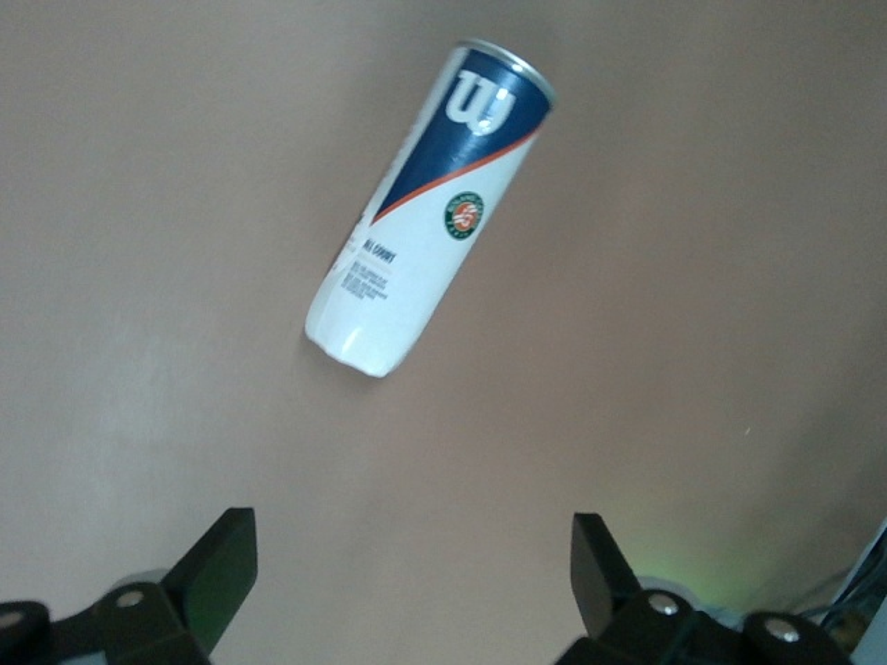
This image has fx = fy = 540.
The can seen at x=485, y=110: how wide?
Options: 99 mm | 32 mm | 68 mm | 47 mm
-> 68 mm
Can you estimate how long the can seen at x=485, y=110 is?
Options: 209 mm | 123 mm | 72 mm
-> 209 mm
